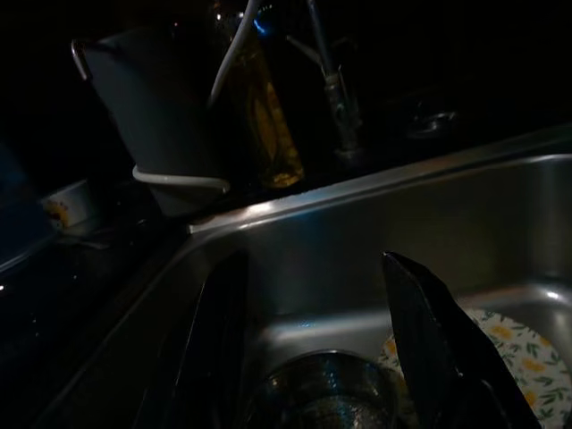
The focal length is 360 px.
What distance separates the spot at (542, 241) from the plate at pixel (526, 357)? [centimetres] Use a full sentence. A string stretched from the spot at (542, 241) to the plate at pixel (526, 357) would measure 12.5 centimetres.
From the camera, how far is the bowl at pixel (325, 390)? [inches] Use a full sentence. From the viewpoint of this photo, the bowl at pixel (325, 390) is 15.4 inches away.
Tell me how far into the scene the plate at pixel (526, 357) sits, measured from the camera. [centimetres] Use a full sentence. Looking through the camera, the plate at pixel (526, 357) is about 37.7 centimetres away.
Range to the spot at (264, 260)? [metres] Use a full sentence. The estimated depth of the spot at (264, 260) from the camera is 0.491 metres.
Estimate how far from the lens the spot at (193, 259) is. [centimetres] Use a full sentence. The spot at (193, 259) sits 47.9 centimetres from the camera.
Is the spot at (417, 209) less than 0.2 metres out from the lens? No.
